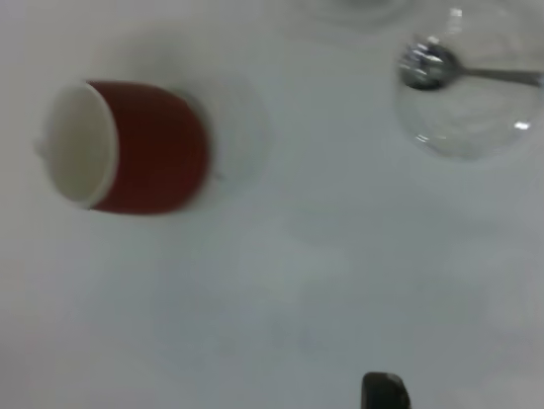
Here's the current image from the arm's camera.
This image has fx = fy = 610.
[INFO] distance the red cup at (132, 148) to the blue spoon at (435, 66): 19.0 centimetres.
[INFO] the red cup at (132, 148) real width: 11.7 centimetres.
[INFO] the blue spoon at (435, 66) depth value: 36.0 centimetres.
